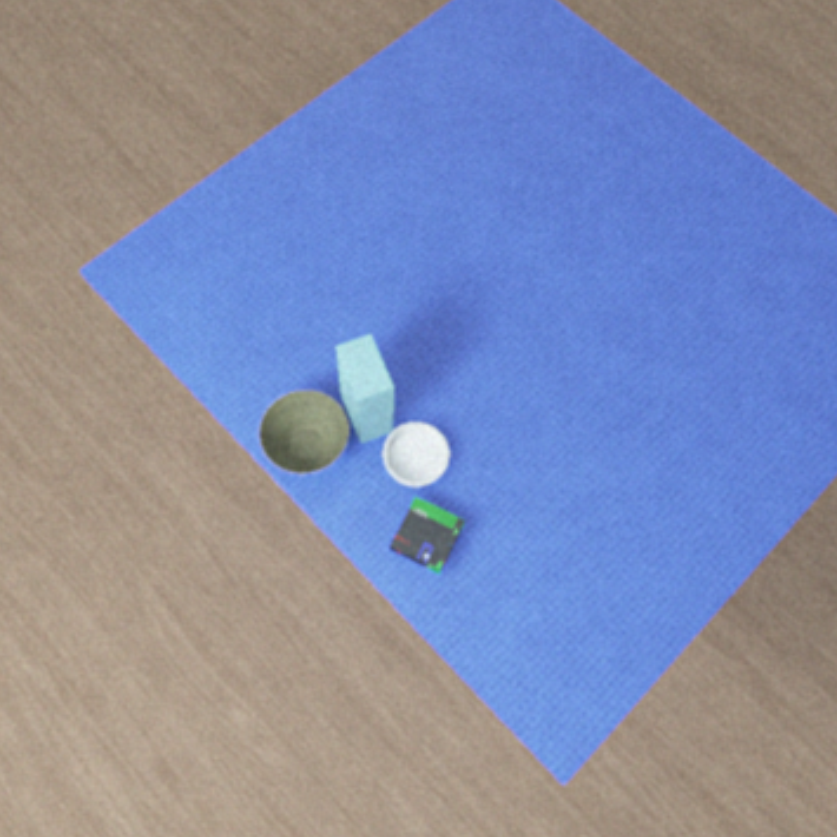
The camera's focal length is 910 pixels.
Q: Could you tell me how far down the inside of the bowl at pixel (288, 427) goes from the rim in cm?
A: 5.1
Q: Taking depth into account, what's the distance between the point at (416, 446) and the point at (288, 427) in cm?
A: 17.4
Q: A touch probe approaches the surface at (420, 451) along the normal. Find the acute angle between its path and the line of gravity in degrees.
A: 1
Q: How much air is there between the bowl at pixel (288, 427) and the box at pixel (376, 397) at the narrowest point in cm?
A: 1.0
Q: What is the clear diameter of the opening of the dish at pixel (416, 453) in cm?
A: 7.9
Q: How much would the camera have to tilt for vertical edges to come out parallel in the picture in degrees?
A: 69
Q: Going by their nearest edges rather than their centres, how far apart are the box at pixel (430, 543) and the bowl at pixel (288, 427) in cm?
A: 10.9
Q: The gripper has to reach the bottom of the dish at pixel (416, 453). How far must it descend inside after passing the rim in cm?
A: 2.2
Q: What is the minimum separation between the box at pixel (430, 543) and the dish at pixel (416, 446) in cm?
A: 1.6
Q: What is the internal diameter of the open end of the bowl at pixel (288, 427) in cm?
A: 11.3
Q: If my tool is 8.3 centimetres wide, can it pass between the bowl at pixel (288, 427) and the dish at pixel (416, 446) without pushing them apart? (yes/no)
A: no
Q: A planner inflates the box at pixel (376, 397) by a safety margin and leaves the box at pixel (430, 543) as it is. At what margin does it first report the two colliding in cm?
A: 10.2
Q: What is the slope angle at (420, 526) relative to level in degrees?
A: 0
